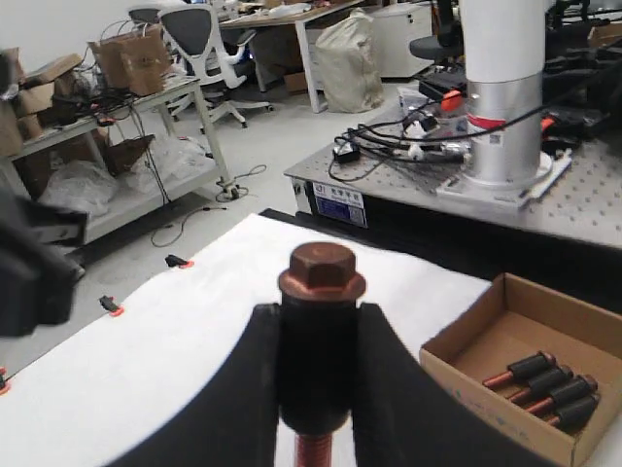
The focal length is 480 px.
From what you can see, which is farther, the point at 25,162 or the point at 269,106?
the point at 269,106

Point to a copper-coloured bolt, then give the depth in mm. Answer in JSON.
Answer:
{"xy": [322, 271], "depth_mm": 102}

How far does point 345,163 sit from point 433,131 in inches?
6.83

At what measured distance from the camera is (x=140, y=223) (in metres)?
2.741

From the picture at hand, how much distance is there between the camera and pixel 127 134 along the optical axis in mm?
2940

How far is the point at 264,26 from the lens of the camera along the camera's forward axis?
12.822ft

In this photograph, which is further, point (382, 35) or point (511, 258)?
point (382, 35)

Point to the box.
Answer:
[485,409]

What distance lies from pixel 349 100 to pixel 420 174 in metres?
2.870

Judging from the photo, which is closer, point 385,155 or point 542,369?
point 542,369

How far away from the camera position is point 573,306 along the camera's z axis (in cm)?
47.3

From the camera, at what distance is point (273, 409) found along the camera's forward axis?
0.105 m

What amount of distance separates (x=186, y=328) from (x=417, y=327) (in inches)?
12.18

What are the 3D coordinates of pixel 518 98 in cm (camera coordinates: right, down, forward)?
(24.9, -13.9, 59.0)

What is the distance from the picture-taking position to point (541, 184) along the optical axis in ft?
2.095

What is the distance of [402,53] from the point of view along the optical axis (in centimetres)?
372.5

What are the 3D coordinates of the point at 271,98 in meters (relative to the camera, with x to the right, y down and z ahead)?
(-0.405, -1.036, 4.367)

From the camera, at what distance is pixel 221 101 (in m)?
4.090

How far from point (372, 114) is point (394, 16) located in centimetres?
79.2
